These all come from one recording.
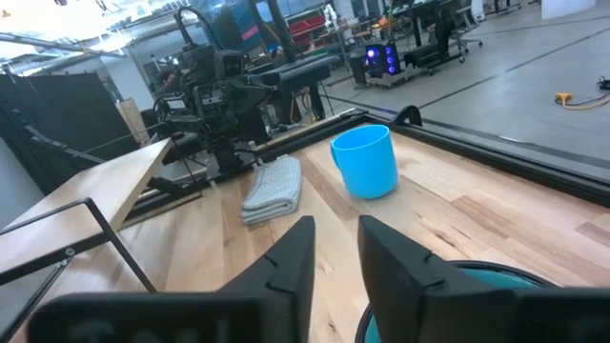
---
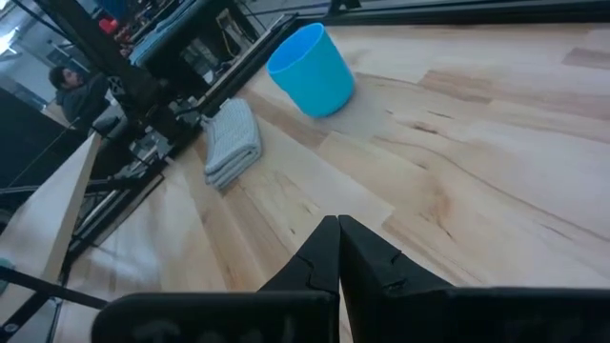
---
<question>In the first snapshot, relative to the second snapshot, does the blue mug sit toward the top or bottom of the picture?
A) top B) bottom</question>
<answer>B)</answer>
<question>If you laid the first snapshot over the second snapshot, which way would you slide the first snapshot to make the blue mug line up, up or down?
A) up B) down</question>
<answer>A)</answer>
